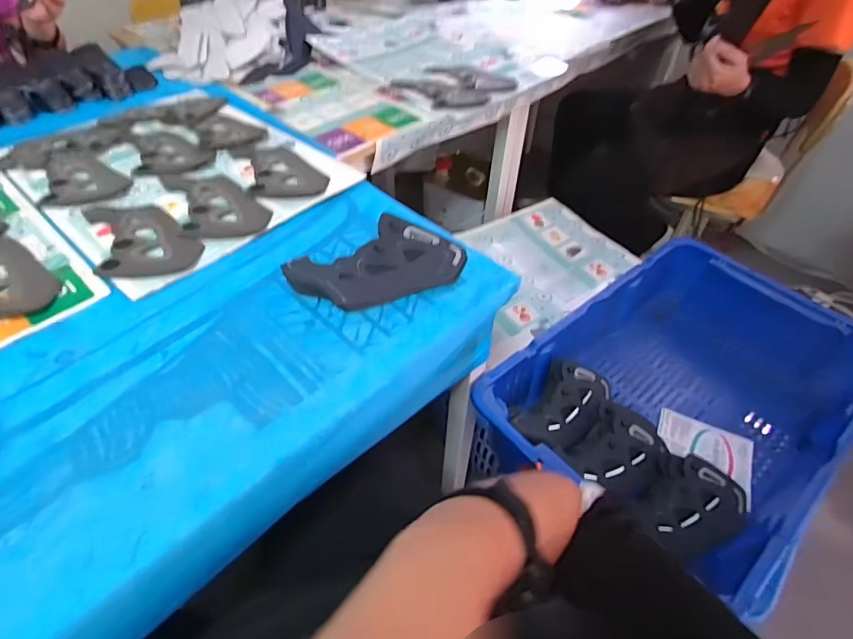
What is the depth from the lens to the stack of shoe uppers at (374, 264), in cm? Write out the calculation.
Edges: (296, 292), (456, 243)
Real size across the line of sight ≈ 21.1 cm
Size in pixels = √((456 − 296)² + (292 − 243)²) = 167 px
Focal length ≈ 470 px
Distance = focal length × real size / size in pixels = 470 × 21.1 / 167 = 59.4 cm
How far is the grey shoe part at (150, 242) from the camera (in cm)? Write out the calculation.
Edges: (83, 212), (202, 253)
Real size across the line of sight ≈ 17.2 cm
Size in pixels = √((202 − 83)² + (253 − 212)²) = 126 px
Distance = focal length × real size / size in pixels = 470 × 17.2 / 126 = 64.2 cm
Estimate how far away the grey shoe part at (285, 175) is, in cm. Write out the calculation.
Edges: (254, 178), (329, 178)
Real size across the line of sight ≈ 12.1 cm
Size in pixels = 329 − 254 = 75 px
Distance = focal length × real size / size in pixels = 470 × 12.1 / 75 = 75.8 cm
